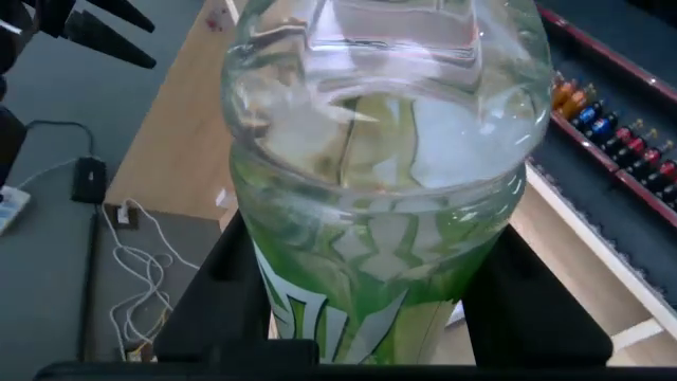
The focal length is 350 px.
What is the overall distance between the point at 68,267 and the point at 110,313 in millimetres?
213

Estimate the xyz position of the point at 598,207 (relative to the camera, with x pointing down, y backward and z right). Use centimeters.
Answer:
(9.2, -174.0, 130.3)

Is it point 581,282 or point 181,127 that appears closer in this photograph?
point 581,282

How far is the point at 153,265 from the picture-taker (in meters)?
1.278

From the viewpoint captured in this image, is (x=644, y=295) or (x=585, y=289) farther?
(x=585, y=289)

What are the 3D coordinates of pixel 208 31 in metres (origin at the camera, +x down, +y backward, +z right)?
(-0.458, -1.003, -0.375)

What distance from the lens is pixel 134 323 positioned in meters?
1.103

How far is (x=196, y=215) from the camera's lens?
57.46 inches

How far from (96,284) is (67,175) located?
1.680 feet

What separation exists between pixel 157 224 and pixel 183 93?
0.597 meters

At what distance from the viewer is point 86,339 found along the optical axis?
100.3 cm

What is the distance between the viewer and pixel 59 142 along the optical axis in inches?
56.01

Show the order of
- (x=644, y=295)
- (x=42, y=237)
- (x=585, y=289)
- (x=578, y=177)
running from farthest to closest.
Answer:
(x=578, y=177)
(x=42, y=237)
(x=585, y=289)
(x=644, y=295)

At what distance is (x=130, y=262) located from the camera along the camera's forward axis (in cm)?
123.7

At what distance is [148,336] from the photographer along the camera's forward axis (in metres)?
1.092

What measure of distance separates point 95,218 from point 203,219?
387 mm

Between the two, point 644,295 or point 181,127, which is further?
point 181,127

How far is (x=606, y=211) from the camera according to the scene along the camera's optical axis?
5.621 feet

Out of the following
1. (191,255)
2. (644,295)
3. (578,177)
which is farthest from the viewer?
(578,177)

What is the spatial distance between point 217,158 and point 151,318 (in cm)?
58.4

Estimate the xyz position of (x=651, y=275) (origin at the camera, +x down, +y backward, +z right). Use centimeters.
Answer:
(38.5, -155.3, 139.8)

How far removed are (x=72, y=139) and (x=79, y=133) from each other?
47 millimetres

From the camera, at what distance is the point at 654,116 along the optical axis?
194.8cm
